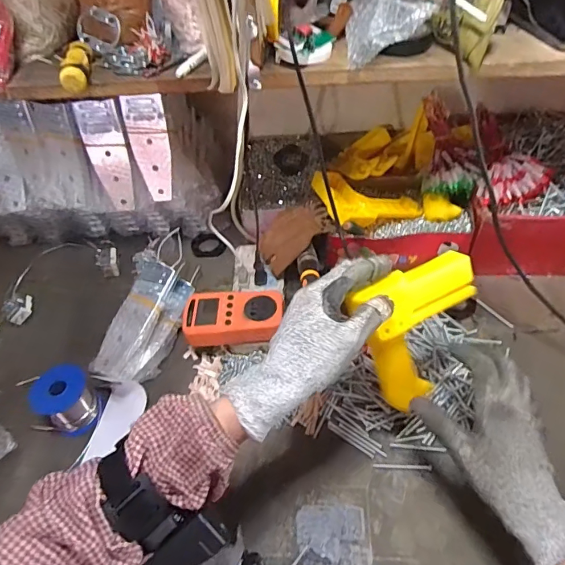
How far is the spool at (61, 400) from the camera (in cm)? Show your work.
Opposite edges: (44, 372), (85, 432)
Physical size: about 8.9 cm
Size in pixels = sqrt((85 - 44)^2 + (432 - 372)^2) = 73 px
Focal length: about 440 px
Distance from the camera = focal length * physical size / size in pixels = 440 * 8.9 / 73 = 53.6 cm
